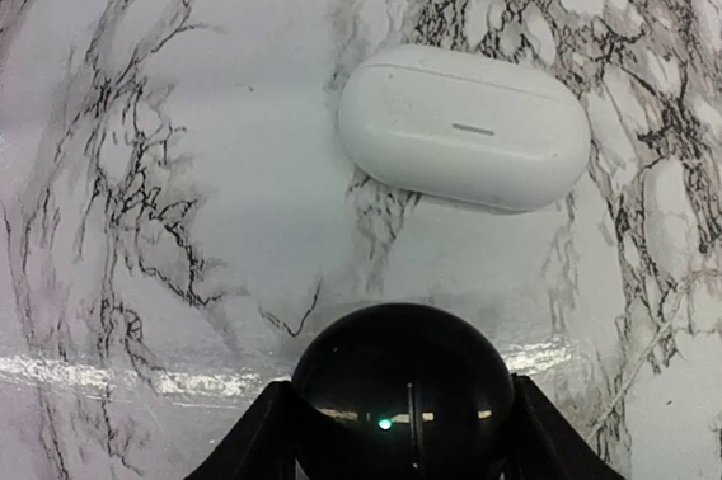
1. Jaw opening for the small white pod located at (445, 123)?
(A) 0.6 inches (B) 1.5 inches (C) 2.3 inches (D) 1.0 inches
B
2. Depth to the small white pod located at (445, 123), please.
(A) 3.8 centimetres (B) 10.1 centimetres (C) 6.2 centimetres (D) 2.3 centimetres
B
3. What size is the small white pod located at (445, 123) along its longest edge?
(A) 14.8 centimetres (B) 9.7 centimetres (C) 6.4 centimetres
C
